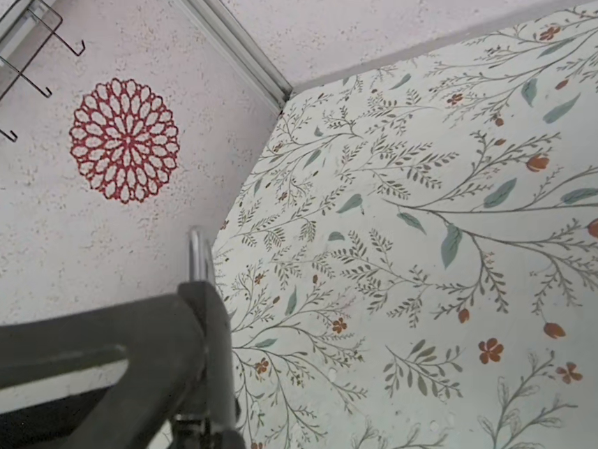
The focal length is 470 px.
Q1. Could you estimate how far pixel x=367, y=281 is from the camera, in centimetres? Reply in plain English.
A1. The camera sees pixel x=367, y=281 at a depth of 45.1 centimetres.

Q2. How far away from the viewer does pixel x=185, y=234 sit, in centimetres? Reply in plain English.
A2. The depth of pixel x=185, y=234 is 71.4 centimetres.

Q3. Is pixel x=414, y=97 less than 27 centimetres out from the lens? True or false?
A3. false

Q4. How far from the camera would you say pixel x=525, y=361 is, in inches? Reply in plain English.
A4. Pixel x=525, y=361 is at a depth of 13.3 inches.

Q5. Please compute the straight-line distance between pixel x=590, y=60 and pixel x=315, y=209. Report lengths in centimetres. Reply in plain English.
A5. Going straight from pixel x=590, y=60 to pixel x=315, y=209 covers 27.7 centimetres.

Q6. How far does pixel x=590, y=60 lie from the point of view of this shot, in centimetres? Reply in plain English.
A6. In this image, the depth of pixel x=590, y=60 is roughly 43.5 centimetres.

